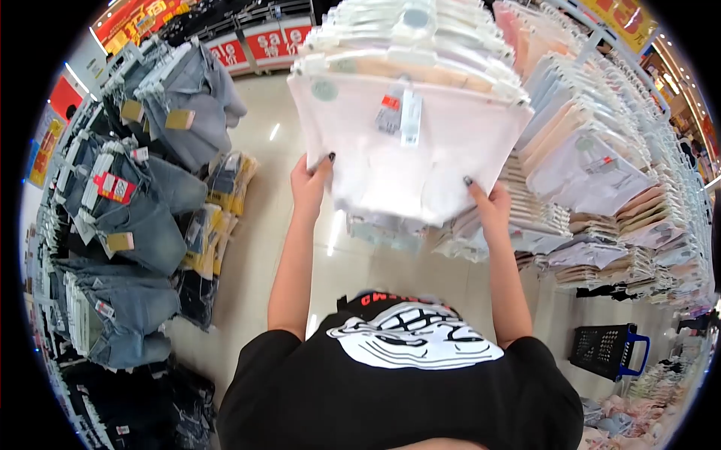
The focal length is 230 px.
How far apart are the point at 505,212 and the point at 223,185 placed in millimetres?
1588

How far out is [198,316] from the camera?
118.5cm

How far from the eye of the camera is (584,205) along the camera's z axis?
380 millimetres

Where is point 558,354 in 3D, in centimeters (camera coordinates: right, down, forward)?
(146.8, 91.4, 126.0)

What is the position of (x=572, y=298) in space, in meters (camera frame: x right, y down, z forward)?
(1.543, 0.451, 1.288)

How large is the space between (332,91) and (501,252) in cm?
34.0

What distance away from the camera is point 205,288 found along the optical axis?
1.23 m

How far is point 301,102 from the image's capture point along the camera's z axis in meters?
0.25

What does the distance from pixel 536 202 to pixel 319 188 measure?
52.7cm

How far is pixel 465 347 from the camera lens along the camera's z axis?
244 millimetres

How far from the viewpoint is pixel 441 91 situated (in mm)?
210

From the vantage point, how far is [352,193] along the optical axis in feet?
1.25

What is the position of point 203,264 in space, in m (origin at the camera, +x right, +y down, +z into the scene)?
(-1.072, 0.149, 1.157)

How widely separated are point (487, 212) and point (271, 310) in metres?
0.39

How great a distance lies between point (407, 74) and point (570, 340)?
2.11 metres

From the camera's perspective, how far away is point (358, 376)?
20.7 cm

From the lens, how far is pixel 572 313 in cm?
128.3
